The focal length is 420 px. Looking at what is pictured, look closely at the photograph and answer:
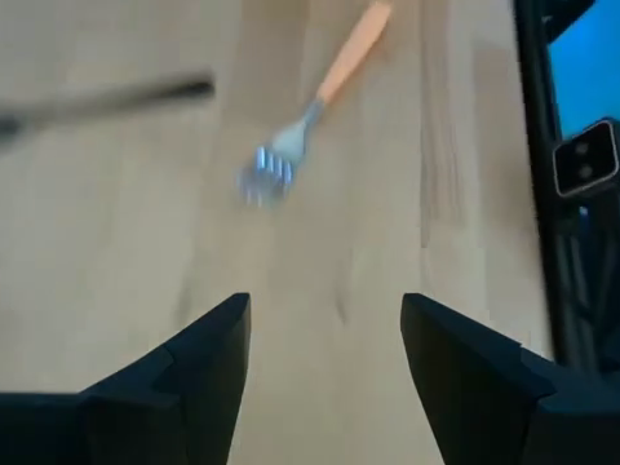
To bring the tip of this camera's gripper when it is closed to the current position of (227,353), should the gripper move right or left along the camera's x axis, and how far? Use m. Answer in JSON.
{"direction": "left", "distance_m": 0.019}

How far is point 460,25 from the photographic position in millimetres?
360

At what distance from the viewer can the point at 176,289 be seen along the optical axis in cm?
21.8

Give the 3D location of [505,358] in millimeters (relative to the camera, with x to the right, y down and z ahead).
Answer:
(33, 21, 72)

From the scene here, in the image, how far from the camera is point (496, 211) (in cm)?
30.0

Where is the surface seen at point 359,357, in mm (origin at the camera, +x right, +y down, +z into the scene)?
(27, 70, 234)

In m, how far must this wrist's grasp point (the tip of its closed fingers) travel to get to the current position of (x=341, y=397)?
0.13

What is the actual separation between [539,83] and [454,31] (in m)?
0.08

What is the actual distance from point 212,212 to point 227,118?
0.217 feet

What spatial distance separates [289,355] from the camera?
0.22 m

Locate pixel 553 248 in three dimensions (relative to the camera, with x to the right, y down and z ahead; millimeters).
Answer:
(168, 11, 297)

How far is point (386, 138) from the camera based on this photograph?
0.966 feet

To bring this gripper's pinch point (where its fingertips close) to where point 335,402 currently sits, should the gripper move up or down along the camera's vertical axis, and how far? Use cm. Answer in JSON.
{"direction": "down", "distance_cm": 7.0}

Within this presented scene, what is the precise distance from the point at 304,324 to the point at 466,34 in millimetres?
286

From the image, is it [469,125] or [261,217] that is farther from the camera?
[469,125]

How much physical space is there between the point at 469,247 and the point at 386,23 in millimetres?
188

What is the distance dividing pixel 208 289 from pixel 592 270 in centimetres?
25.9

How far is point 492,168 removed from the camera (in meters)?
0.31

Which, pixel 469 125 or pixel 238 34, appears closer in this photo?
pixel 238 34

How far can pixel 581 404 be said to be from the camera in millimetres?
57

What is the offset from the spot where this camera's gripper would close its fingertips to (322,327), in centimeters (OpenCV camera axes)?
(0.3, 3.3, 12.4)

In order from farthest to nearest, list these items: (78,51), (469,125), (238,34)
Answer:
(469,125) → (238,34) → (78,51)

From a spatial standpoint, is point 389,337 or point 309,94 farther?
point 309,94

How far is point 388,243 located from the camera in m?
0.27

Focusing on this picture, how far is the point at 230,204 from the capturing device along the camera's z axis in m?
0.24

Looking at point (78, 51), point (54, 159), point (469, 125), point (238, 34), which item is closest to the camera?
point (54, 159)

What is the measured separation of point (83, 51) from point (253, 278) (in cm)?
17.8
